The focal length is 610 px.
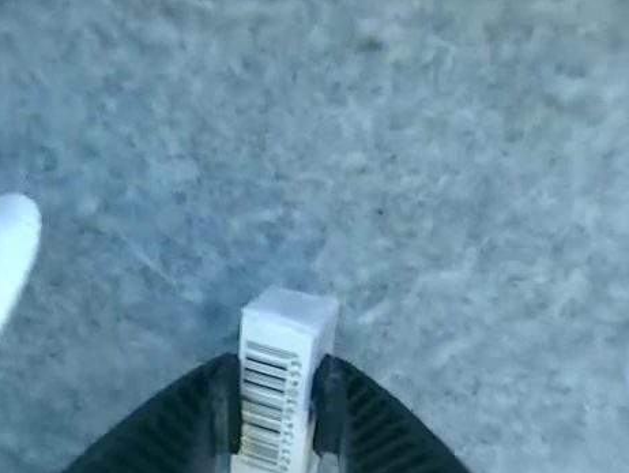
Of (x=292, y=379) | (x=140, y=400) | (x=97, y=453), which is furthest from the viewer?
(x=140, y=400)

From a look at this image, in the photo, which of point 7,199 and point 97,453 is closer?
point 97,453

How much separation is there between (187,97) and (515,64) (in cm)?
6.2

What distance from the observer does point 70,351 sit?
0.448 feet

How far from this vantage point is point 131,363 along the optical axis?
0.449 ft

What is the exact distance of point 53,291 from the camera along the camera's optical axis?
5.22 inches

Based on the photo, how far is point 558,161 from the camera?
0.12 m

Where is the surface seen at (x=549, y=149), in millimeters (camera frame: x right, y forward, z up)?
(45, 119, 17)

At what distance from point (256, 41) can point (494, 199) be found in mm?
55

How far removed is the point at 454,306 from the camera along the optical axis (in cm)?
12.9

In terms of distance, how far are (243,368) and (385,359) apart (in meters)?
0.03

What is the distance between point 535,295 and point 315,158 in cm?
5.3

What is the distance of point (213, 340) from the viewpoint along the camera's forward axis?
0.441 feet

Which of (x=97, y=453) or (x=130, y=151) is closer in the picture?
(x=97, y=453)

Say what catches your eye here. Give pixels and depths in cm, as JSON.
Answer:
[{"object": "small white barcoded block", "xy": [285, 327], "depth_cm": 11.1}]

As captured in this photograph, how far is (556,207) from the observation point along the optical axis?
122 mm

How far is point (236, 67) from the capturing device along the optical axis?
0.12m

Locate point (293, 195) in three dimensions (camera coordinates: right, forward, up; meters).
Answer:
(-0.004, 0.124, 0.008)
